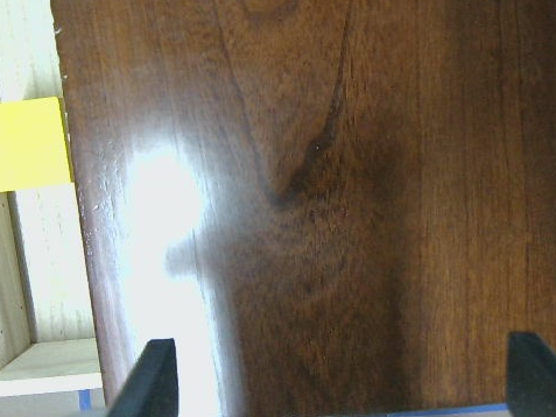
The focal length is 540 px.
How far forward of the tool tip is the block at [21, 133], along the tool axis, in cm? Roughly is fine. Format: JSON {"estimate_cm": 15}
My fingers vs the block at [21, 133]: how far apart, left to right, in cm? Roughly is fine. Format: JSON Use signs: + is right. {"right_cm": -17}
